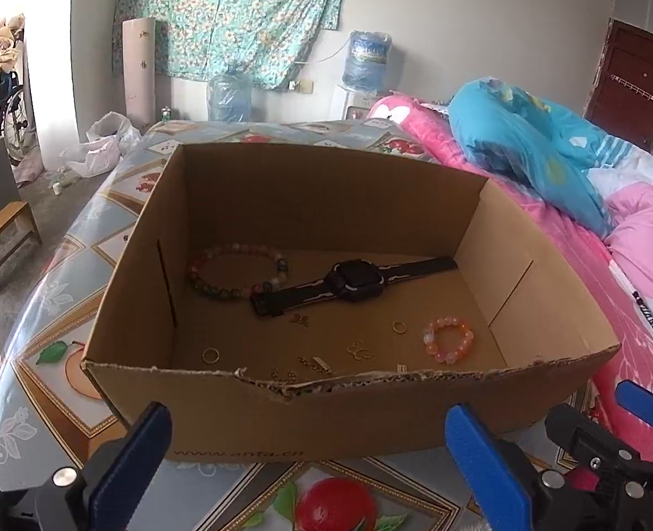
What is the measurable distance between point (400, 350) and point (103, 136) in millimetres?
1883

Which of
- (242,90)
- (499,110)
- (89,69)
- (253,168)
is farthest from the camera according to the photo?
(242,90)

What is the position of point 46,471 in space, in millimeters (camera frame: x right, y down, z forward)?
(-181, 125, 131)

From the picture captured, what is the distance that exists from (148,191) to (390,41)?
1.876 metres

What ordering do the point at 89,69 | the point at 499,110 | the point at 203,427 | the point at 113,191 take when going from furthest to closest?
1. the point at 89,69
2. the point at 499,110
3. the point at 113,191
4. the point at 203,427

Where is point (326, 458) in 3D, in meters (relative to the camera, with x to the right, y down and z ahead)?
(0.001, 0.119, 0.186)

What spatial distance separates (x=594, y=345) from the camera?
0.178m

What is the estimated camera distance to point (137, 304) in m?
0.158

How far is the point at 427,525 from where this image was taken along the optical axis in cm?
16.3

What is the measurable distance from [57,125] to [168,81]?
763mm

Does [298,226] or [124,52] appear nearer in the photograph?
[298,226]

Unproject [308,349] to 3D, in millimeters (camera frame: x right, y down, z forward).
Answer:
(-14, 64, 255)

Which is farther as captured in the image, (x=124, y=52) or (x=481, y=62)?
(x=481, y=62)

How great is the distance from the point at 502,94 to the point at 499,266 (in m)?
0.543

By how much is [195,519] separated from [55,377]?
151 mm

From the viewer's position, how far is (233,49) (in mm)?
1720

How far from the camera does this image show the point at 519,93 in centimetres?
62.8

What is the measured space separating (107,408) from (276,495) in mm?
130

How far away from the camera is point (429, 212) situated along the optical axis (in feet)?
1.097

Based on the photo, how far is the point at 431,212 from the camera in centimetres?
33.5

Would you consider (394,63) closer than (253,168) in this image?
No

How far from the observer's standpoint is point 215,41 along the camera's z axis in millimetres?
1656

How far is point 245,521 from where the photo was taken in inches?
5.90
